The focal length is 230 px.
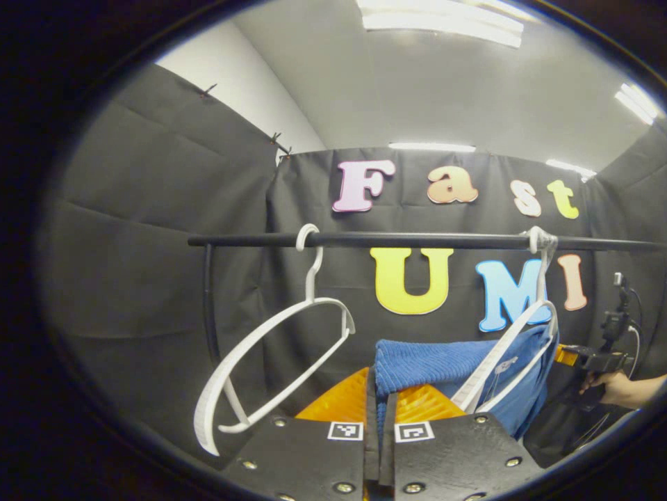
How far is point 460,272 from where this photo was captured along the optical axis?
69.2 centimetres

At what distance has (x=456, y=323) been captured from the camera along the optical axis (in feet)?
2.076

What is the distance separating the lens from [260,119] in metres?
1.276

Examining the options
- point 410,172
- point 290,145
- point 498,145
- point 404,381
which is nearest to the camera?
point 404,381

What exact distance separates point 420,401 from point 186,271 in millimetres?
830

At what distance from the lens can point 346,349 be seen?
74.4 cm

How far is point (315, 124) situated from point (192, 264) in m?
2.293

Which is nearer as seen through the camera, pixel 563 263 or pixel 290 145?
pixel 563 263

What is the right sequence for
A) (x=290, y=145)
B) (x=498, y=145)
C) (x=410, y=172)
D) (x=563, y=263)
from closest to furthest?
(x=563, y=263), (x=410, y=172), (x=290, y=145), (x=498, y=145)

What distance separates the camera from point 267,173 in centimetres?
114.1

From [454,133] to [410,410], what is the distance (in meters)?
2.622

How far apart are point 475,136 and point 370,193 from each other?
1.868 meters

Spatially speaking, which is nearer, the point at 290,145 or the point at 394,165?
the point at 394,165

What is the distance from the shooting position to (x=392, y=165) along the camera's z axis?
3.253 feet

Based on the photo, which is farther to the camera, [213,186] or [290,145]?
[290,145]

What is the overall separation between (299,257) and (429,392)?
0.877 m

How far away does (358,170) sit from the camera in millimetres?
1042

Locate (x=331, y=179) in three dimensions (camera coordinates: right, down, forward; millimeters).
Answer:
(-22, -407, 1073)

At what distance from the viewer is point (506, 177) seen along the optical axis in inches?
28.61

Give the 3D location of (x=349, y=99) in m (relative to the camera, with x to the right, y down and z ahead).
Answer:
(0.074, -1.683, 1.721)

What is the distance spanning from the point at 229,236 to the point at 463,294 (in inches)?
28.62

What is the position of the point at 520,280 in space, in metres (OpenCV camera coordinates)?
(0.672, 0.124, 0.590)

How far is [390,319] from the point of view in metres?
0.728
